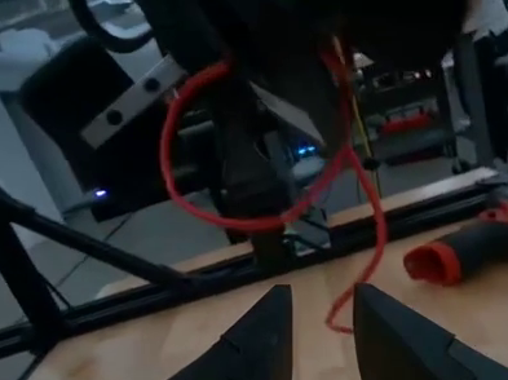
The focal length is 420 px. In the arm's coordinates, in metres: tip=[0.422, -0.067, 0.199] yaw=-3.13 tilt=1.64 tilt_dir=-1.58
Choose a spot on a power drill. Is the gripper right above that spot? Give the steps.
Power drill: pixel (497, 241)
Where the gripper would land: below the image
Gap right in the image ≈ 0.181 m
Gap up in the image ≈ 0.313 m
Image right, in the arm's axes = (cos(yaw), sin(yaw)) = (cos(-3.13), sin(-3.13)) = (-1.000, -0.012)
Image up, in the arm's axes = (-sin(yaw), cos(yaw)) = (0.012, -1.000)
Move = gap right · image right + gap up · image up = 0.181 · (-1.000, -0.012) + 0.313 · (0.012, -1.000) = (-0.177, -0.315) m
Goal = tip + move = (0.422, -0.067) + (-0.177, -0.315) = (0.245, -0.382) m
Distance to move = √((-0.177)² + (-0.315)²) = 0.361 m
Lined up (within 0.02 m)? 0.361 ≥ 0.02, so no
